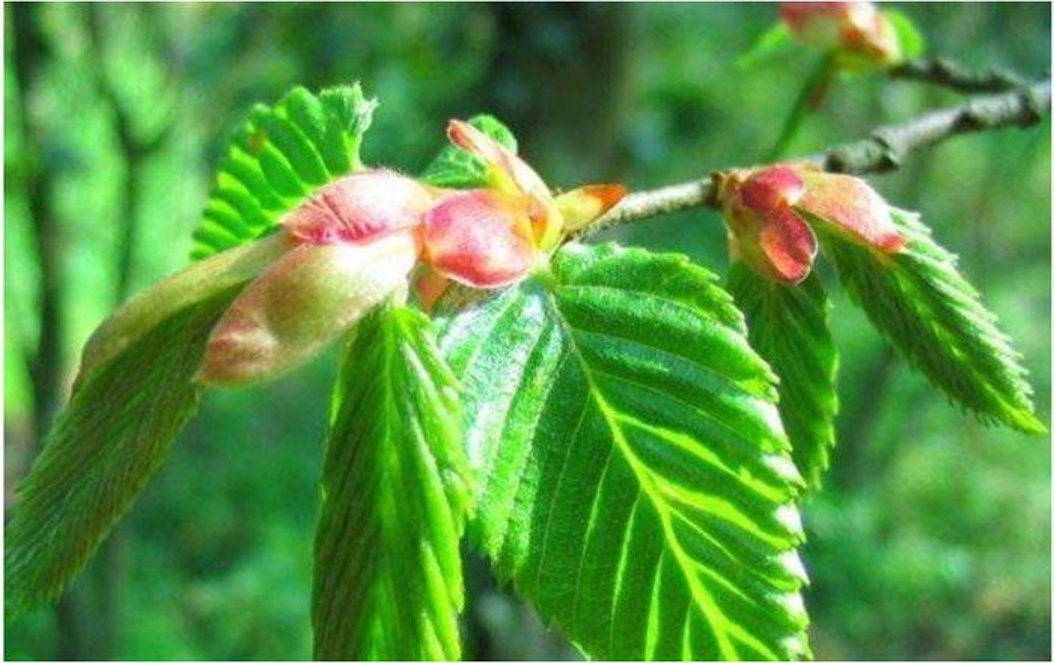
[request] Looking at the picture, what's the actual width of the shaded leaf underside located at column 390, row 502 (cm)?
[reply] ~0.9 centimetres.
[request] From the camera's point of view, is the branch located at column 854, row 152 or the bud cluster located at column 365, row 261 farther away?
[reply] The branch.
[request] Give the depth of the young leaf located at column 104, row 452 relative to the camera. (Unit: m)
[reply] ~0.145 metres.
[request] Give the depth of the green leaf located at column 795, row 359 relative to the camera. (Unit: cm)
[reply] ~17.0 centimetres.
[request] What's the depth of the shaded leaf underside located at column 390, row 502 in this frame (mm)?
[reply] ~137 millimetres.
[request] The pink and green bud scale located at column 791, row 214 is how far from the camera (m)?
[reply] ~0.155 metres.
